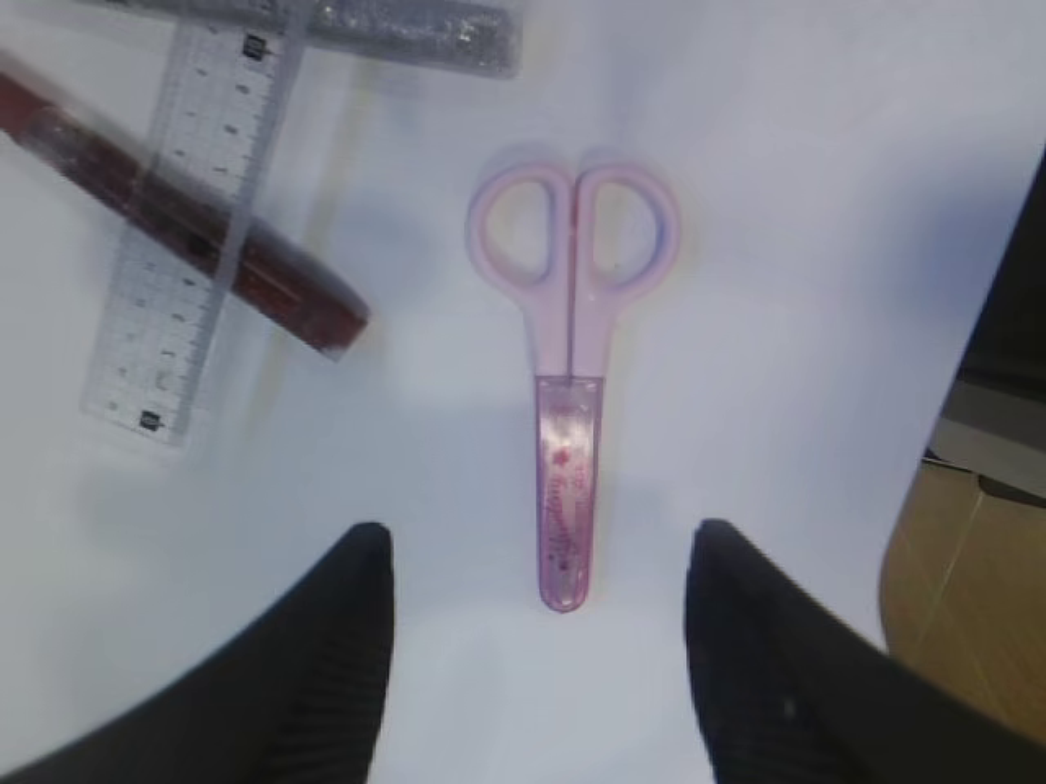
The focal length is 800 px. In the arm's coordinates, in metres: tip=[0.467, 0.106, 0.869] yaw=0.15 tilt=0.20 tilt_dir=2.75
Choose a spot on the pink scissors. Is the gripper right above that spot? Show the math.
Pink scissors: at (569, 384)
Spot straight below the gripper: (594, 393)
Gap right in the picture ≈ -0.007 m
Gap up in the picture ≈ 0.002 m
Picture right, in the arm's axes = (cos(yaw), sin(yaw)) = (cos(0.15), sin(0.15)) = (0.989, 0.149)
Picture up, in the arm's axes = (-sin(yaw), cos(yaw)) = (-0.149, 0.989)
Move = gap right × picture right + gap up × picture up = -0.007 × (0.989, 0.149) + 0.002 × (-0.149, 0.989) = (-0.007, 0.001) m
Goal = tip + move = (0.467, 0.106) + (-0.007, 0.001) = (0.460, 0.107) m
Distance to move = √((-0.007)² + 0.001²) = 0.007 m
Lined up (within 0.02 m)? 0.007 < 0.02, so yes
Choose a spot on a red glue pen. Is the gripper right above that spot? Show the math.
Red glue pen: at (178, 221)
Spot straight below the gripper: (594, 393)
Gap right in the picture ≈ -0.109 m
Gap up in the picture ≈ 0.042 m
Picture right, in the arm's axes = (cos(yaw), sin(yaw)) = (cos(0.15), sin(0.15)) = (0.989, 0.149)
Picture up, in the arm's axes = (-sin(yaw), cos(yaw)) = (-0.149, 0.989)
Move = gap right × picture right + gap up × picture up = -0.109 × (0.989, 0.149) + 0.042 × (-0.149, 0.989) = (-0.114, 0.025) m
Goal = tip + move = (0.467, 0.106) + (-0.114, 0.025) = (0.353, 0.131) m
Distance to move = √((-0.114)² + 0.025²) = 0.117 m
Lined up (within 0.02 m)? 0.117 ≥ 0.02, so no
